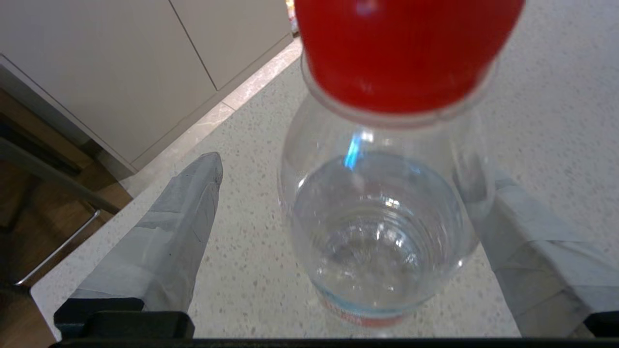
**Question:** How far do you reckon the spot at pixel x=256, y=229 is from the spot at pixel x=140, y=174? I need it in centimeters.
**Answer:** 137.9cm.

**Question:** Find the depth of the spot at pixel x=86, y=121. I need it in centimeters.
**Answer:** 117.0cm.

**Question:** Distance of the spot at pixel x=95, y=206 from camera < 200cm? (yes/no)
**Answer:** Yes.

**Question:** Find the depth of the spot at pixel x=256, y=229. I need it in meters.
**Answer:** 0.254m.

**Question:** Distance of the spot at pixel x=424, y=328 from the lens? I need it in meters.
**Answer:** 0.199m.

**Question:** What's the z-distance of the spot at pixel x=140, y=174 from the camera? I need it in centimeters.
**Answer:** 141.6cm.

